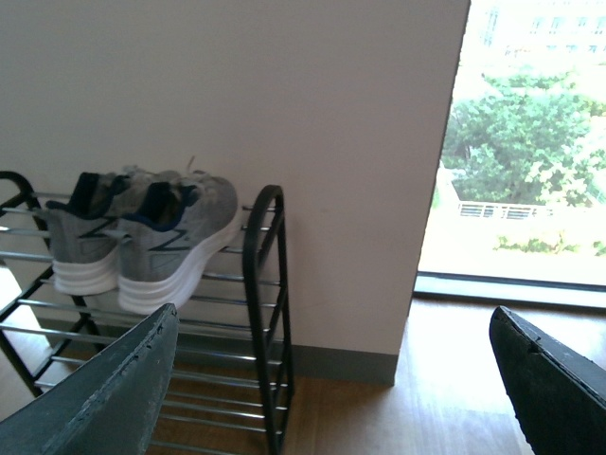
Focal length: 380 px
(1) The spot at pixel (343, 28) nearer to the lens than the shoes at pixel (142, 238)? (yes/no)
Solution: No.
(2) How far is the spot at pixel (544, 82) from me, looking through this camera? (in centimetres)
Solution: It's roughly 87.2 cm from the lens.
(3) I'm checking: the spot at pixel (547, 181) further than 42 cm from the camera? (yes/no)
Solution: Yes.
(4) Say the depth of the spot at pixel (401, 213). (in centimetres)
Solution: 54.3 cm, roughly.
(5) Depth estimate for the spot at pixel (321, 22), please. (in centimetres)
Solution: Depth: 42.5 cm.
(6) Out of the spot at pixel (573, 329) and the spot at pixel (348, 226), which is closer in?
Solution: The spot at pixel (348, 226), by the look of it.
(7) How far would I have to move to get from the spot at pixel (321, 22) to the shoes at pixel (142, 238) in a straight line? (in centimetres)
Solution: The distance is about 30.8 cm.
